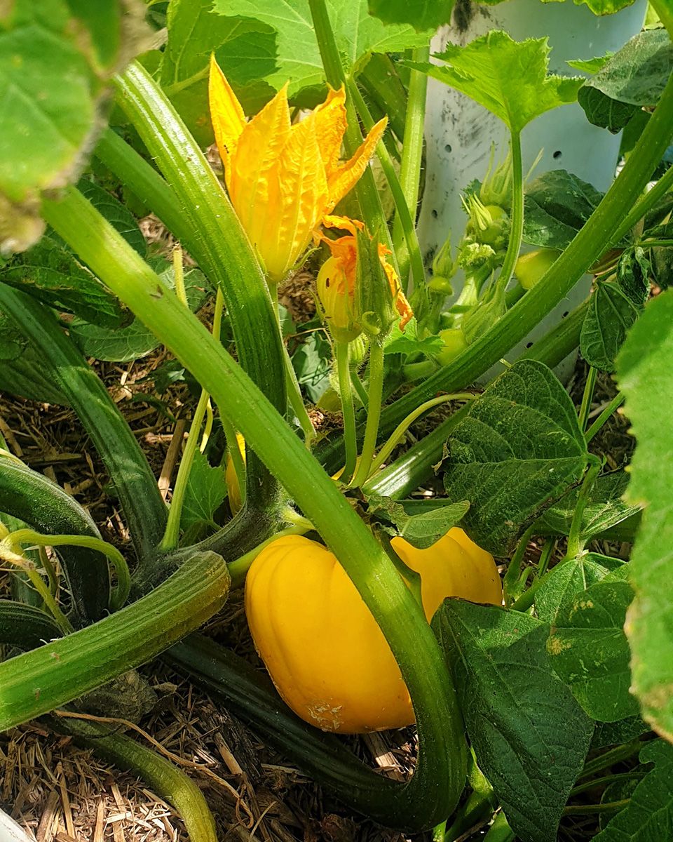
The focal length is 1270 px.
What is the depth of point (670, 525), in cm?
48.9
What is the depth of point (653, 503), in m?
0.491
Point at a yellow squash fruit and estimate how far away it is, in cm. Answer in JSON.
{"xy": [344, 629], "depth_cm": 75.6}
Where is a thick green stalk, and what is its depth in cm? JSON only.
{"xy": [304, 491], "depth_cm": 64.0}
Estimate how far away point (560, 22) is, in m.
0.952
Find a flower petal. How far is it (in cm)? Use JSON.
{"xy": [259, 170], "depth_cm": 64.9}
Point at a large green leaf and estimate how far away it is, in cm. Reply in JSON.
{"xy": [514, 454], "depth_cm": 72.7}
